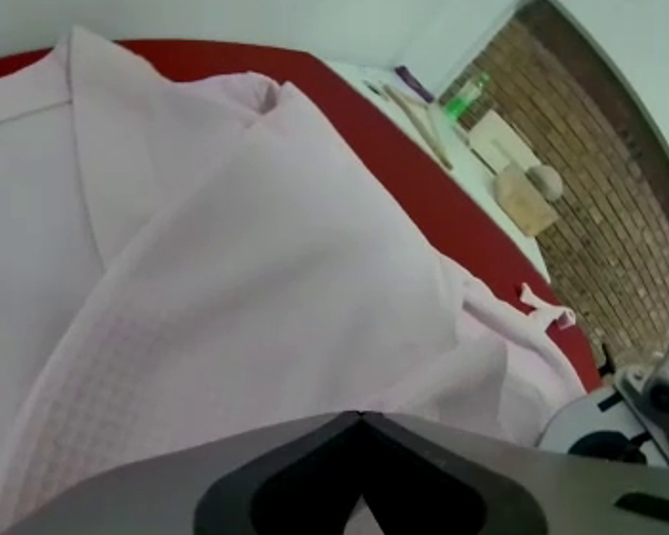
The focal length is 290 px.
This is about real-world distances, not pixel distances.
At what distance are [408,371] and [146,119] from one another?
0.631ft

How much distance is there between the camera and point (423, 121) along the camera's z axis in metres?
0.58

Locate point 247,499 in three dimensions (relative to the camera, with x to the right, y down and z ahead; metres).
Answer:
(-0.020, 0.052, 0.054)

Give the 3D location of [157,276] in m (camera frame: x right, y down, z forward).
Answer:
(-0.065, 0.003, 0.098)

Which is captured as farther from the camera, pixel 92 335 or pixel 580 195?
pixel 580 195

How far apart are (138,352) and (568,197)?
1.63 metres

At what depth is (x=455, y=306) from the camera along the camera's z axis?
0.19 meters

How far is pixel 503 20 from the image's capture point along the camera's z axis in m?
0.85

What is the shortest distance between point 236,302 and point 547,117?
1.50 m

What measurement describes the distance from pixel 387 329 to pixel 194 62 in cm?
27.5

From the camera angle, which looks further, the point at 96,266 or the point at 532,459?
the point at 96,266

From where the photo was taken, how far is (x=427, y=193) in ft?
1.09

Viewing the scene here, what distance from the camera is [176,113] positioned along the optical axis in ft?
0.49

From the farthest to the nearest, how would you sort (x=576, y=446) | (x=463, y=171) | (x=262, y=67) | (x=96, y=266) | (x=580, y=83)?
(x=580, y=83)
(x=463, y=171)
(x=262, y=67)
(x=576, y=446)
(x=96, y=266)

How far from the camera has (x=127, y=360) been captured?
77 mm

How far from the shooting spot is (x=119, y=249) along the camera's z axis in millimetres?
97

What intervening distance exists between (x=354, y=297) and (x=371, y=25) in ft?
2.20

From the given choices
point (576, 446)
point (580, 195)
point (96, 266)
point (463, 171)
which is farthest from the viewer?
point (580, 195)

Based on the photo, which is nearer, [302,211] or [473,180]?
[302,211]

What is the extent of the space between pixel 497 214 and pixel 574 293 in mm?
1366

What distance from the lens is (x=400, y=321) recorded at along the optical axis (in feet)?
0.50

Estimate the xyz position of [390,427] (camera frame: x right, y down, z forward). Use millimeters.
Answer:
(19, 56, 93)

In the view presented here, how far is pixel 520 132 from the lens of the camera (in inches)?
43.22
